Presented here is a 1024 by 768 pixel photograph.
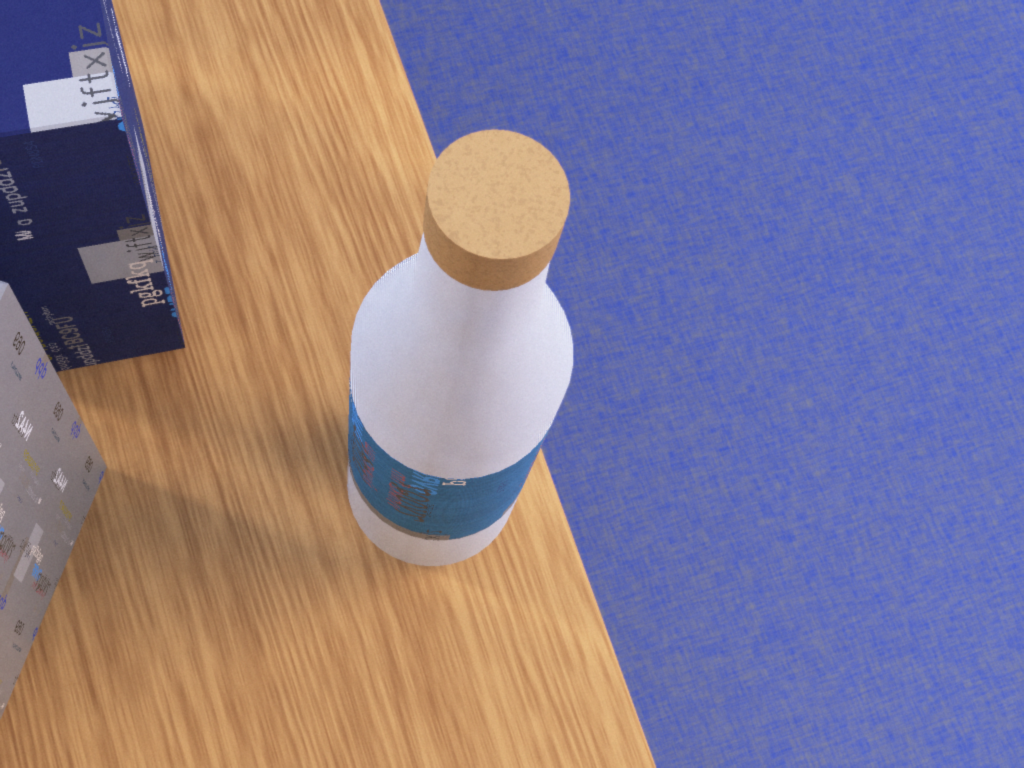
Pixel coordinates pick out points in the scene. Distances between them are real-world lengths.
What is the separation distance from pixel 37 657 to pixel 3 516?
0.094m

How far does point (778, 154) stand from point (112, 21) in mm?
1052

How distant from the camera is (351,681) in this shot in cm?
49.7

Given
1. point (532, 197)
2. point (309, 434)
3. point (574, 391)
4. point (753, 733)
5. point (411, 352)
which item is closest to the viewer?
point (532, 197)

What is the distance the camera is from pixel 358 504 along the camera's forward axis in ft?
1.613

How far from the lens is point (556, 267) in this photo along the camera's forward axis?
53.29 inches

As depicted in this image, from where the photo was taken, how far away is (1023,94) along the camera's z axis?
4.836ft

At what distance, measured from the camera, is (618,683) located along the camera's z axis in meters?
0.507

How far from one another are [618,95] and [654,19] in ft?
0.315

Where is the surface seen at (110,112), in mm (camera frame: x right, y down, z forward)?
(-102, -69, 371)

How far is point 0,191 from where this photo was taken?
39.2 cm

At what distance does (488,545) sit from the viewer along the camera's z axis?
518mm

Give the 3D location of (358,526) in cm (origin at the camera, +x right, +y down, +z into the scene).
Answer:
(-5.4, 5.0, 51.5)

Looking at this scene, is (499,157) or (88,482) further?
(88,482)

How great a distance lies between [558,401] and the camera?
15.37 inches

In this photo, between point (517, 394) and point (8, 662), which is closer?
point (517, 394)

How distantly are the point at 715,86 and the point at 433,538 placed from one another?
1046 mm

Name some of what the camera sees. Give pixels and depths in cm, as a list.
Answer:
- bottle (461, 355): 35.3 cm
